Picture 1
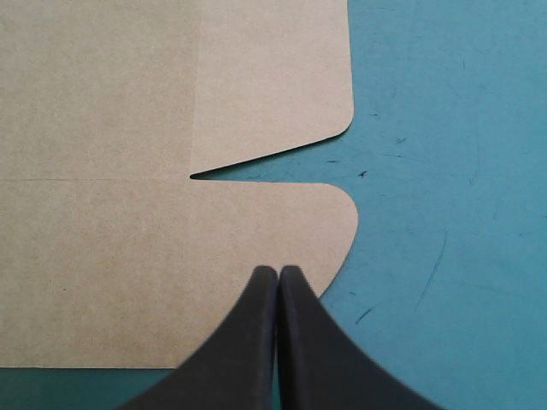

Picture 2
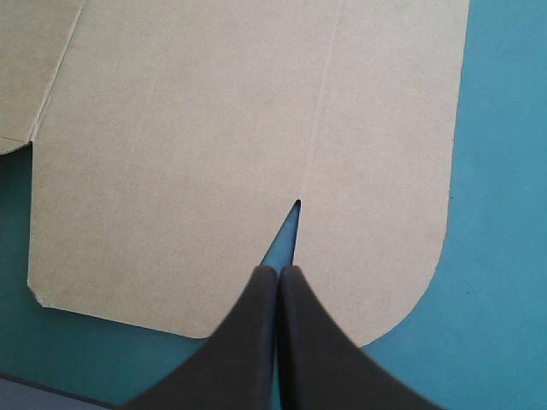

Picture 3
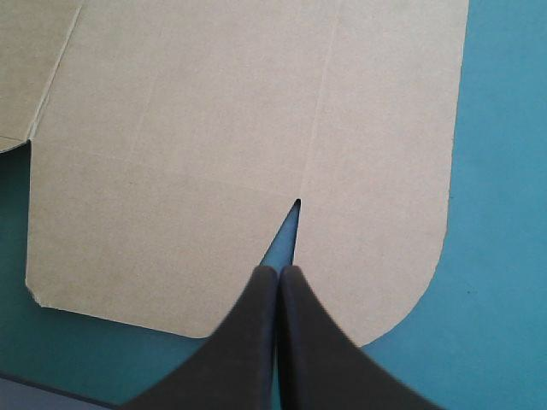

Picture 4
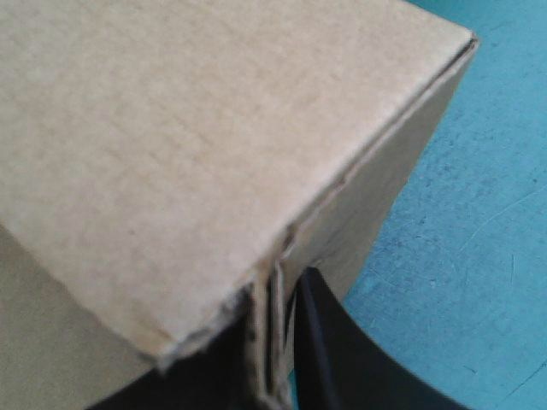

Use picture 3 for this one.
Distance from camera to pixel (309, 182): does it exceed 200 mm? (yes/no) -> Yes
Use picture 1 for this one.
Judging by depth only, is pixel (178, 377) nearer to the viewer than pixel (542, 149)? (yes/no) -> Yes
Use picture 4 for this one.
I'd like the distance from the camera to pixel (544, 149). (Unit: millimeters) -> Its depth is about 277 mm.
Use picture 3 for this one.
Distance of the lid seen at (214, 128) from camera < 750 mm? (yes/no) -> Yes
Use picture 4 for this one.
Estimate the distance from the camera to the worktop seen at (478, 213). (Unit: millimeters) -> I'd say 267 mm.
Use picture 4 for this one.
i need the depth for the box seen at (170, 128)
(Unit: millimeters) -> Roughly 101 mm from the viewpoint.
